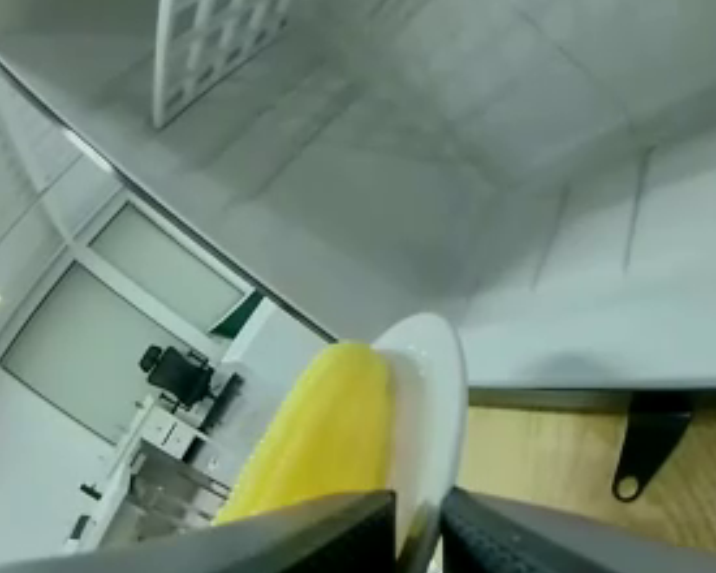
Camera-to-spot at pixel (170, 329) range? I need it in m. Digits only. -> 4.9
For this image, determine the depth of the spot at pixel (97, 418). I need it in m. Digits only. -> 4.4
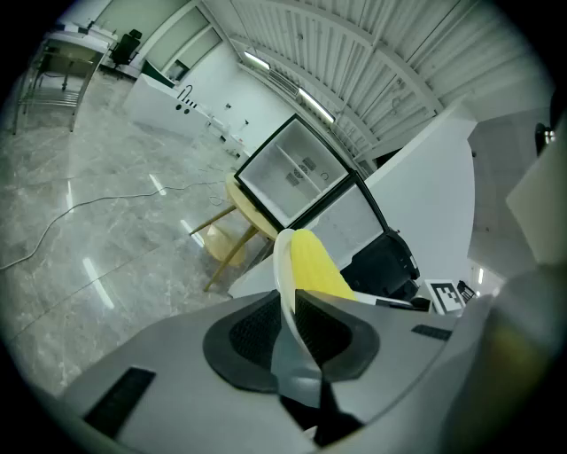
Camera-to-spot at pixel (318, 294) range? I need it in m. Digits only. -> 0.1
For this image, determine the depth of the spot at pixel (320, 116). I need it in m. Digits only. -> 3.5
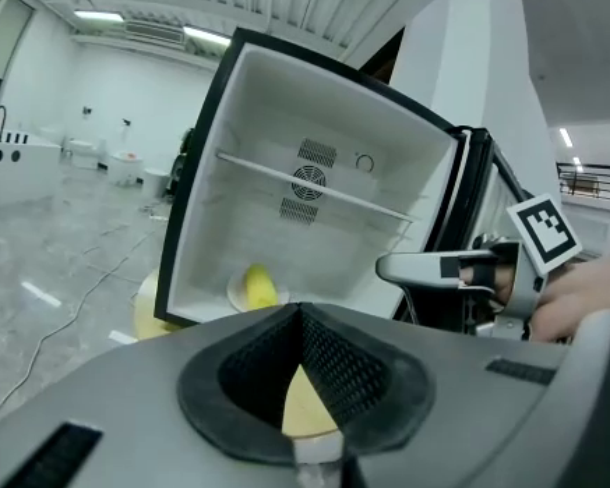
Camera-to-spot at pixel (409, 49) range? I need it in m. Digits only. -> 1.0
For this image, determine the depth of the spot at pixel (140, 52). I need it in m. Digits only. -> 2.3
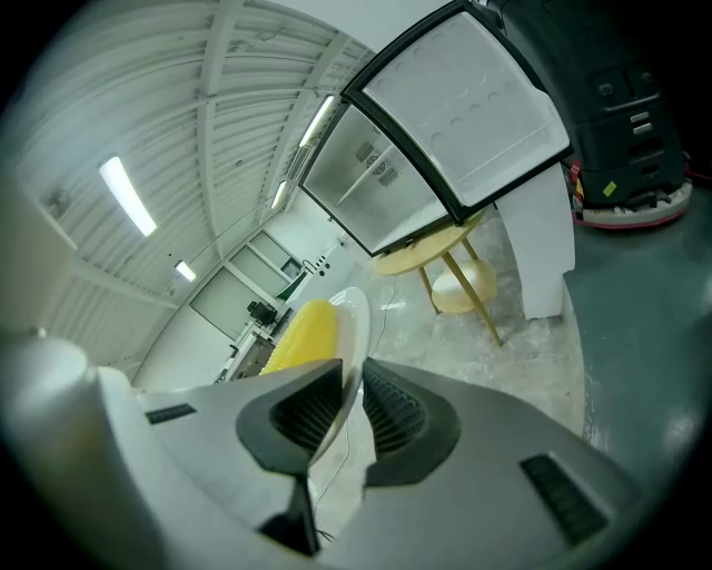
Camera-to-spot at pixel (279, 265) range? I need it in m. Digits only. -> 5.1
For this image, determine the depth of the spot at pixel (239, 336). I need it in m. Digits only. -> 4.4
